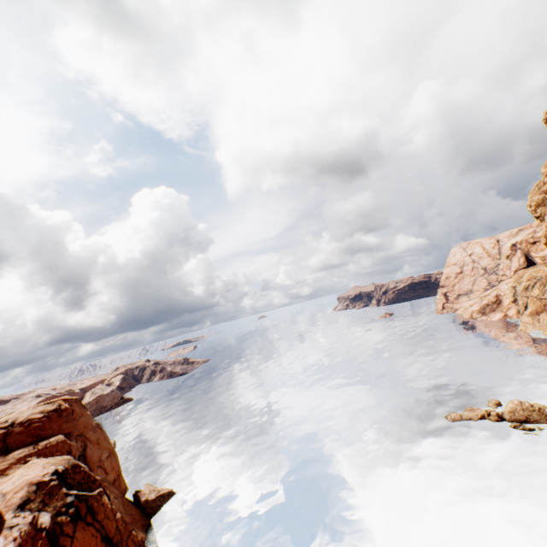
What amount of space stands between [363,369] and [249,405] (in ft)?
110

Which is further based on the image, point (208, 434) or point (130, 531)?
point (208, 434)

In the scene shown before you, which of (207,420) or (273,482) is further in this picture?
(207,420)

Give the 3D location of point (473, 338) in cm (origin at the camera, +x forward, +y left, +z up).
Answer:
(7950, -5826, -1876)

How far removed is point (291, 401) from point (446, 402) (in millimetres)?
34330

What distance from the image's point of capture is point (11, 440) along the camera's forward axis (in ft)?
125

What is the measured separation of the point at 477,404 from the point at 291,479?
33.9 m

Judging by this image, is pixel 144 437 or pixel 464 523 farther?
pixel 144 437

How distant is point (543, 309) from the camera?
71.6 m

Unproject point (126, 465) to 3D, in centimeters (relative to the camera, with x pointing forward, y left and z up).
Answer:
(5888, 3155, -4130)

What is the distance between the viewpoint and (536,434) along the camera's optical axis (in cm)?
3659

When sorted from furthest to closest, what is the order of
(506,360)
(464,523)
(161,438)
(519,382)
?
(161,438)
(506,360)
(519,382)
(464,523)

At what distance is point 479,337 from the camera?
7888 cm

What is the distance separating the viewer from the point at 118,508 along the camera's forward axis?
37406mm

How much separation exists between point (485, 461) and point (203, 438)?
52.2 metres

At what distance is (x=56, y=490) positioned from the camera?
2630cm

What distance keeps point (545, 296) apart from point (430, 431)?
5736 cm

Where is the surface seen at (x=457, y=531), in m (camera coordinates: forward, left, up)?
(26.95, -18.15, -25.39)

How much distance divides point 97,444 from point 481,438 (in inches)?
2380

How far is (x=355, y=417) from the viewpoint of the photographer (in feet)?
175

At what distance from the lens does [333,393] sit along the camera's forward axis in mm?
67062

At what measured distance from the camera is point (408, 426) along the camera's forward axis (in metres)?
45.8

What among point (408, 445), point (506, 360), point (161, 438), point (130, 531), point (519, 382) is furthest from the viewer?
point (161, 438)
